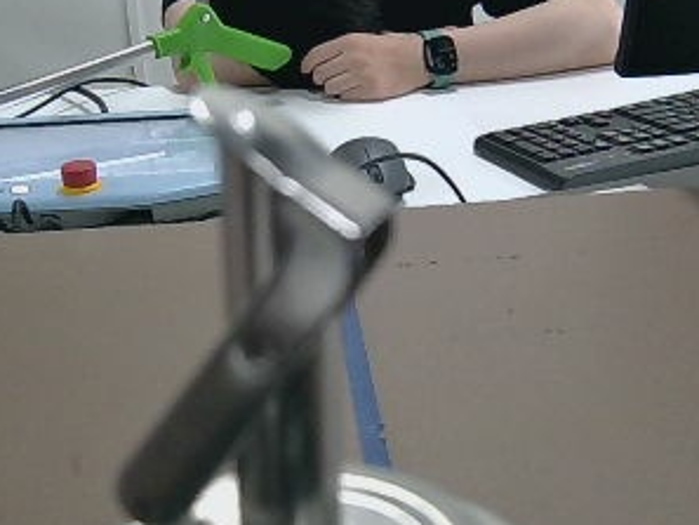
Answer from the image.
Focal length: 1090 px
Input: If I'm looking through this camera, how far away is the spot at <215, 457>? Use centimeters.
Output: 14.5 centimeters
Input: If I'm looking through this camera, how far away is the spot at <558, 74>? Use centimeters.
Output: 126.0 centimeters
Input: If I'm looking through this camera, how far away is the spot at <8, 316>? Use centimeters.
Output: 51.9 centimeters
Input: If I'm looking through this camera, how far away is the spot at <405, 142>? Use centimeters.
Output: 106.0 centimeters
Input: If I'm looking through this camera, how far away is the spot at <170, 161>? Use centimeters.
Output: 94.5 centimeters
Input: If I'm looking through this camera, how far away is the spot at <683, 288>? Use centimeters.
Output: 52.7 centimeters
